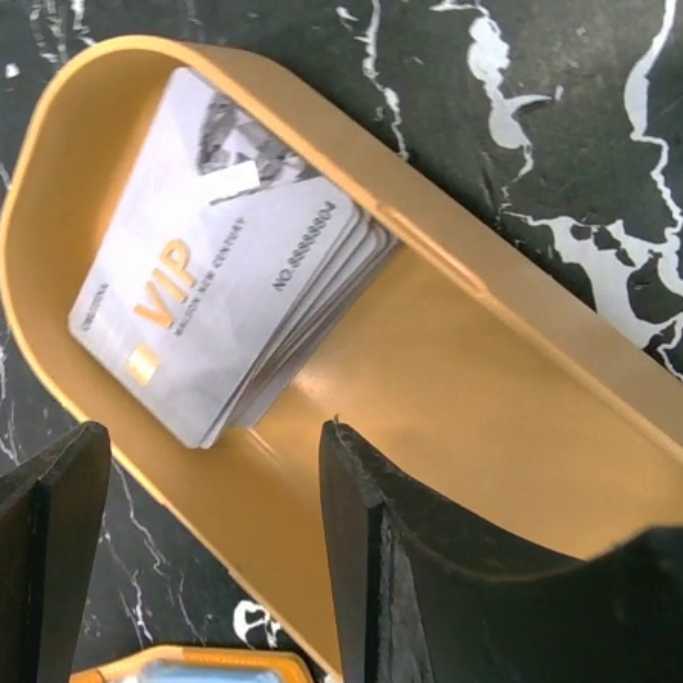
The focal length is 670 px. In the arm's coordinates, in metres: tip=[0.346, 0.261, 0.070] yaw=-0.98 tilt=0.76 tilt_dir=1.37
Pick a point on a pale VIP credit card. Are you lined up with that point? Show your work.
Pale VIP credit card: pixel (241, 256)
Where the gripper would land if it went straight down: (306, 373)
Offset right in the image ≈ -0.006 m
Offset up in the image ≈ 0.036 m
Image right, in the arm's axes = (cos(yaw), sin(yaw)) = (cos(-0.98), sin(-0.98)) = (0.557, -0.830)
Image up, in the arm's axes = (-sin(yaw), cos(yaw)) = (0.830, 0.557)
Move = offset right * image right + offset up * image up = -0.006 * (0.557, -0.830) + 0.036 * (0.830, 0.557) = (0.027, 0.025) m
New position = tip + move = (0.346, 0.261) + (0.027, 0.025) = (0.373, 0.286) m
Distance to move = sqrt(0.027^2 + 0.025^2) = 0.037 m
Lined up (within 0.02 m)? 0.037 >= 0.02, so no
